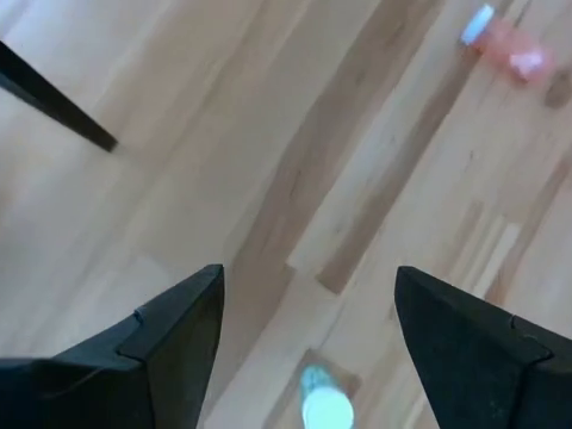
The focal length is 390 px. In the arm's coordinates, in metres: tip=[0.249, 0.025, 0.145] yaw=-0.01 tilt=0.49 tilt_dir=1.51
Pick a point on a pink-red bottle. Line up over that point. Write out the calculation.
Pink-red bottle: pixel (509, 48)
Spot straight below the gripper: (292, 278)
Gap right in the image: about 0.166 m
Gap up in the image: about 0.174 m
Image right, in the arm's axes = (cos(yaw), sin(yaw)) = (cos(-0.01), sin(-0.01)) = (1.000, -0.010)
Image up, in the arm's axes = (-sin(yaw), cos(yaw)) = (0.010, 1.000)
Move = gap right * image right + gap up * image up = 0.166 * (1.000, -0.010) + 0.174 * (0.010, 1.000) = (0.168, 0.172) m
Target = tip + move = (0.249, 0.025) + (0.168, 0.172) = (0.417, 0.197) m
Length of the move = sqrt(0.168^2 + 0.172^2) = 0.240 m
Already lined up (within 0.02 m)? 0.240 >= 0.02, so no
